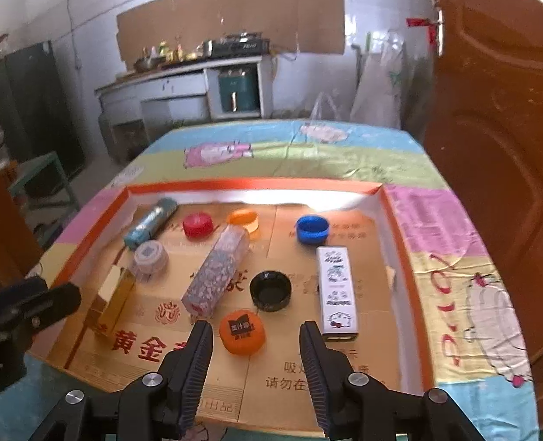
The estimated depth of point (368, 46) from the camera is 157.1 cm.
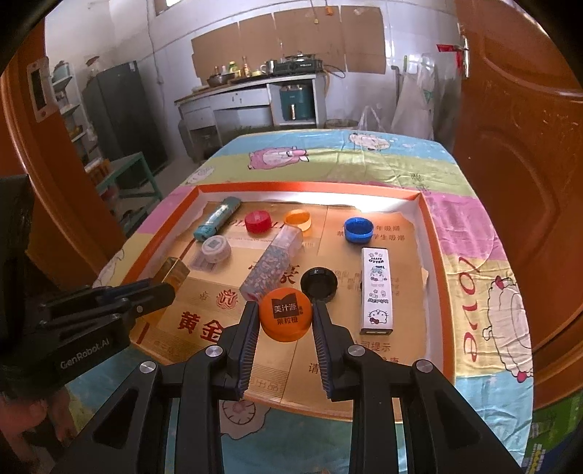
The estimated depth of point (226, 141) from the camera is 174.7 cm.
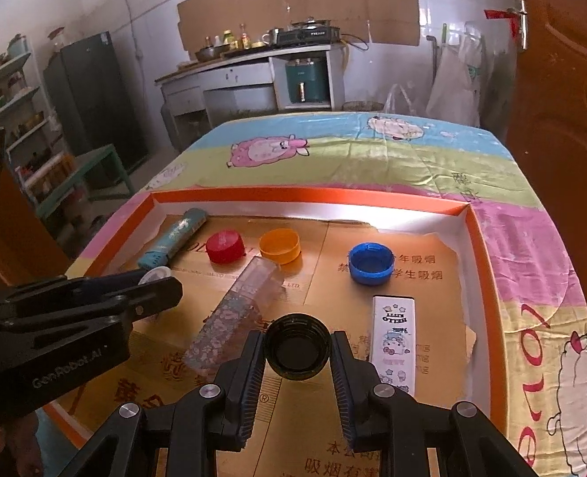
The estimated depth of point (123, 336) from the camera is 9.1 cm.
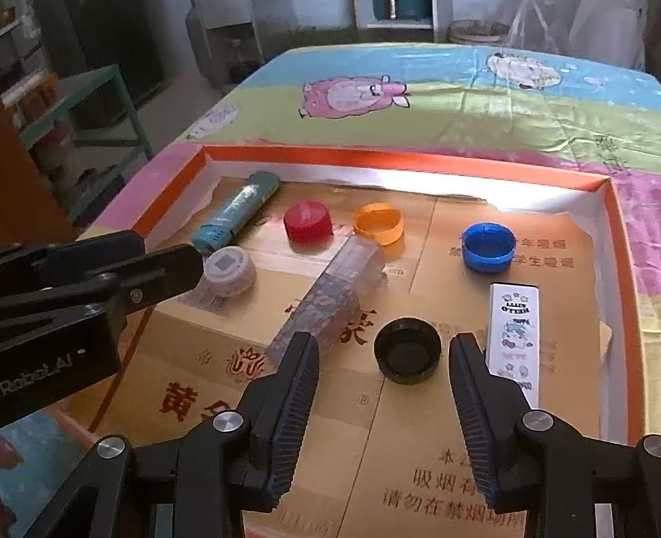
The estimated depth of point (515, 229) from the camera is 22.8 cm.
